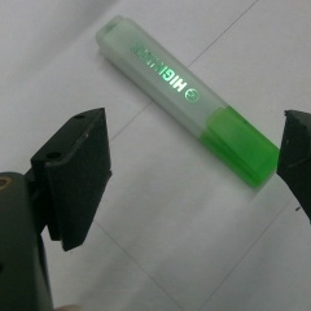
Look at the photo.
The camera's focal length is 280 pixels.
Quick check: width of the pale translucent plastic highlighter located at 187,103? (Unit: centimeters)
I'd put it at 2.4 cm.
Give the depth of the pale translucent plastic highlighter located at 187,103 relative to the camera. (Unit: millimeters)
It's 147 mm away.
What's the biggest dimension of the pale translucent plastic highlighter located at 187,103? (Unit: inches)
I make the pale translucent plastic highlighter located at 187,103 about 4.8 in.
